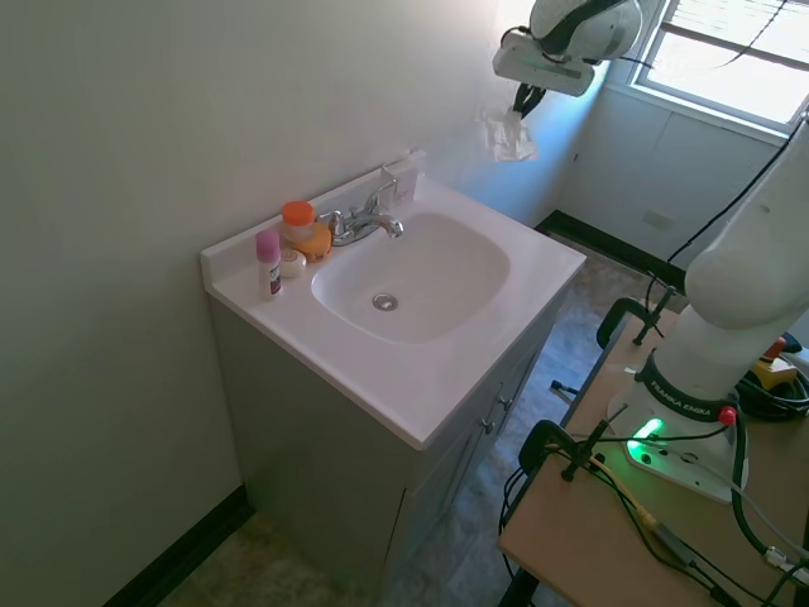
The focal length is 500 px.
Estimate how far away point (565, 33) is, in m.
0.739
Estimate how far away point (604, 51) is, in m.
0.792
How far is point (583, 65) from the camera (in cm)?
92.8
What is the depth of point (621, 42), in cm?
78.2
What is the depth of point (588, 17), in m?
0.704
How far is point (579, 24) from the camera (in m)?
0.723
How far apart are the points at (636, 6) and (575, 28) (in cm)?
12.3
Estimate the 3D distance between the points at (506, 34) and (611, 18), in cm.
20.4
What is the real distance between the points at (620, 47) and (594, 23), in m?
0.071
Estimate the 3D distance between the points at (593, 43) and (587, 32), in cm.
2.7
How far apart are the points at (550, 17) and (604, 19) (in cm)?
8.5
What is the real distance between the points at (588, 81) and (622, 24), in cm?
20.1
